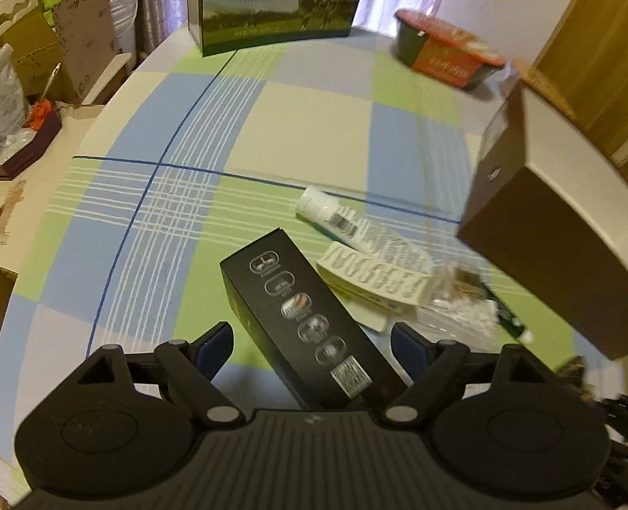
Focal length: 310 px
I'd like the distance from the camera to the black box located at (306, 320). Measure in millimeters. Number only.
155
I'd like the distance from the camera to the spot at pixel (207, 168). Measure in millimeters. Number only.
282
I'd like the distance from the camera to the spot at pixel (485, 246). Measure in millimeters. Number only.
278
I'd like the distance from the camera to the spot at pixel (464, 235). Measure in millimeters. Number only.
286
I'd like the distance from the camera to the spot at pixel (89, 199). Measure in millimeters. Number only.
244
